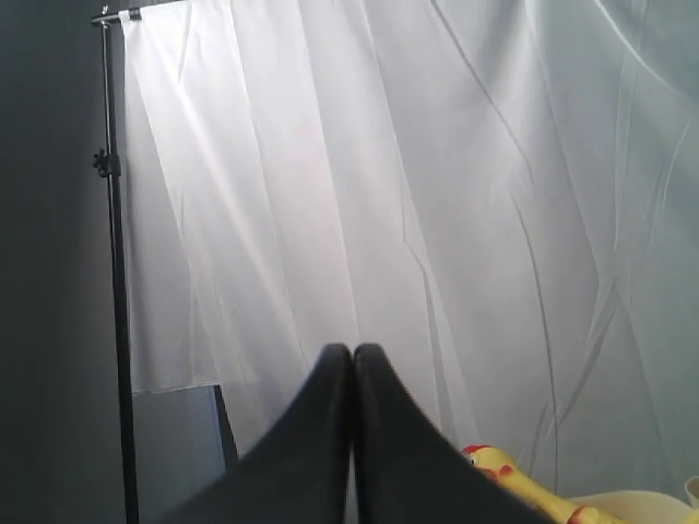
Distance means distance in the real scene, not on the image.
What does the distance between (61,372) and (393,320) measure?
2.049ft

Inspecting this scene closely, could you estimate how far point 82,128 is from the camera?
99.2 cm

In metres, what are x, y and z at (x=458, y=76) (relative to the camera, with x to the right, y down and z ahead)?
(0.176, -0.257, 0.865)

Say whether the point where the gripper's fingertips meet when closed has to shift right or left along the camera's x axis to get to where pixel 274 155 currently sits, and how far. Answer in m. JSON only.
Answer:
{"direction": "left", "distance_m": 0.124}

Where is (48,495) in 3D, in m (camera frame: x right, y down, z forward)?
(-0.551, 0.474, 0.998)

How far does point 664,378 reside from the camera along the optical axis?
2.646 feet

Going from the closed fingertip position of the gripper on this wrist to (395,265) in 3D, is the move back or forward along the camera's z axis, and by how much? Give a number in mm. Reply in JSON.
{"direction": "forward", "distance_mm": 739}

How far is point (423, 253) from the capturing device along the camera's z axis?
852mm

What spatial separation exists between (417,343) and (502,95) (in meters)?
0.414

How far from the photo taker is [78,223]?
0.990m

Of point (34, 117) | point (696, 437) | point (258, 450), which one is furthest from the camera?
point (34, 117)

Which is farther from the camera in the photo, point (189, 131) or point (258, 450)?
point (189, 131)

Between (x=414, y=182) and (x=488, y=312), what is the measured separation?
9.21 inches

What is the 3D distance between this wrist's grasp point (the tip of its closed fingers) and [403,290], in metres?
0.743

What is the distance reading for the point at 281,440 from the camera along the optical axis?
7.8 cm

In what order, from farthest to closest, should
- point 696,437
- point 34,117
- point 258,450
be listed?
point 34,117 → point 696,437 → point 258,450

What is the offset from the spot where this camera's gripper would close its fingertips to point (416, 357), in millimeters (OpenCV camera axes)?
(107, 158, 732)

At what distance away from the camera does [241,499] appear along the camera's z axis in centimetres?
6.2

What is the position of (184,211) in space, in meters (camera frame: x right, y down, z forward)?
(-0.286, -0.046, 0.940)

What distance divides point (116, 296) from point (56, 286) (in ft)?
0.547

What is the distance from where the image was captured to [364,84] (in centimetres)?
87.5

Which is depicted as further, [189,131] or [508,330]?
[189,131]

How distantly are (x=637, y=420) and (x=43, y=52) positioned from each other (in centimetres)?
118.4

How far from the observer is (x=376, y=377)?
0.098 metres

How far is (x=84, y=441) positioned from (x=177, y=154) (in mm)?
552

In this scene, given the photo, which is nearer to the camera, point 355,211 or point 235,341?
point 355,211

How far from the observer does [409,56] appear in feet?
2.858
